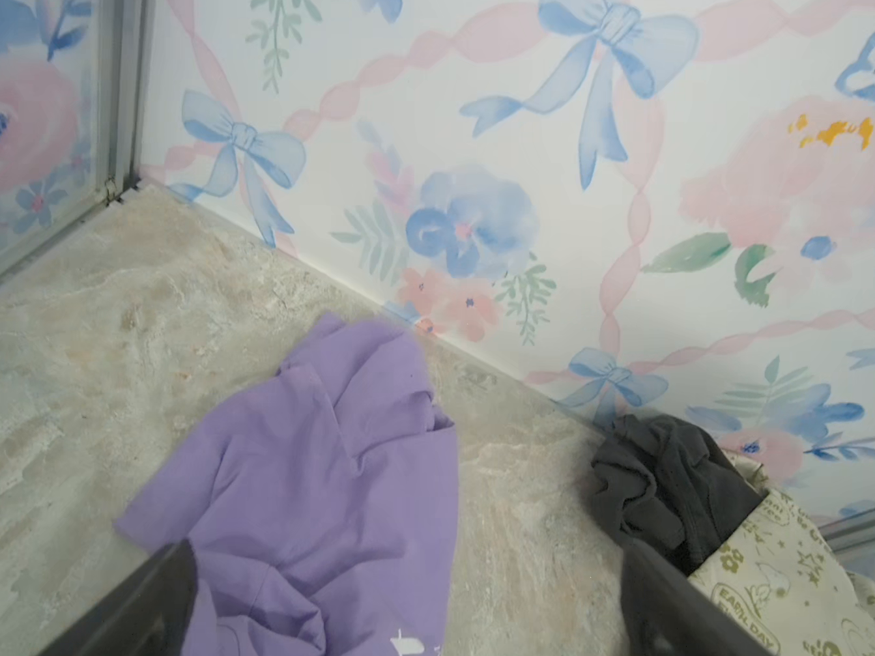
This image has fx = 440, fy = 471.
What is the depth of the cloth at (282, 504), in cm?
36.6
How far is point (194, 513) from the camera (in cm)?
33.3
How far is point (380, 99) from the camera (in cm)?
45.0
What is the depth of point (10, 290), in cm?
36.9
